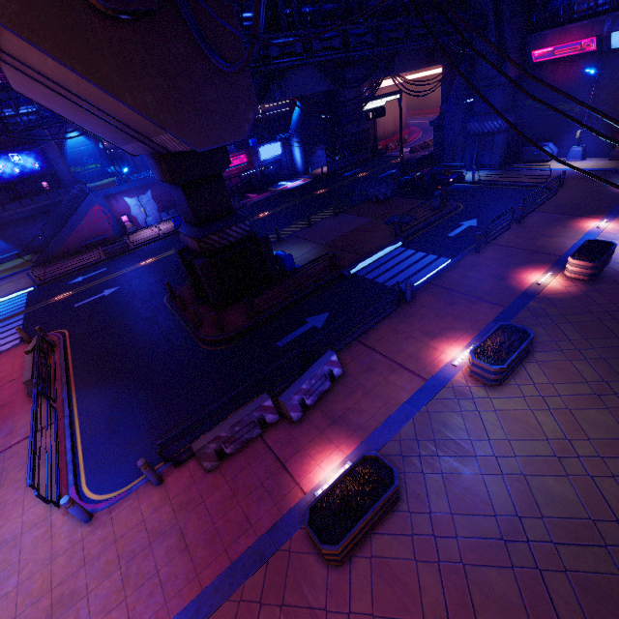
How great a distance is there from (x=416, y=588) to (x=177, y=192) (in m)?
16.5

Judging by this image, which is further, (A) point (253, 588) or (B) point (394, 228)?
(B) point (394, 228)

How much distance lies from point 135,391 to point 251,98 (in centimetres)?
1158

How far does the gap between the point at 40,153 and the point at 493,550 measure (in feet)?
171

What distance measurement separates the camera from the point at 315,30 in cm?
1476

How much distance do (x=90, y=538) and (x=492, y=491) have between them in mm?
9893

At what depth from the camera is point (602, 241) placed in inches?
514

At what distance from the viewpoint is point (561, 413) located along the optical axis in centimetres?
816

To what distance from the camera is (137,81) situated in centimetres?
807

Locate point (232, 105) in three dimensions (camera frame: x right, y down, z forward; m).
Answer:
(-2.39, -6.34, 9.63)

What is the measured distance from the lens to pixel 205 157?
13.8 m

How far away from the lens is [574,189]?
20.2 m

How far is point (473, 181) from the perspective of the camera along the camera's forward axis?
25.5m

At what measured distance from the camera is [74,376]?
14094mm

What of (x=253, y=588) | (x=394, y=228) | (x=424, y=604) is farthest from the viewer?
(x=394, y=228)

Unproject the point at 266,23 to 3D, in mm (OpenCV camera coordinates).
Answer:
(-2142, -14227, 15406)

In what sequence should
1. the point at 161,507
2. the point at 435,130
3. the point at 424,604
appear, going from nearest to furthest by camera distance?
the point at 424,604 < the point at 161,507 < the point at 435,130

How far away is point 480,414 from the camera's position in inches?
337

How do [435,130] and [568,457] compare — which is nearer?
[568,457]

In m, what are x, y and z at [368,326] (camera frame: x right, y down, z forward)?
(2.43, 0.69, 12.66)

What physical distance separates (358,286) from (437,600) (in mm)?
11958

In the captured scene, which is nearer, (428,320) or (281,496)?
(281,496)

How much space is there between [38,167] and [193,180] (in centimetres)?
3679
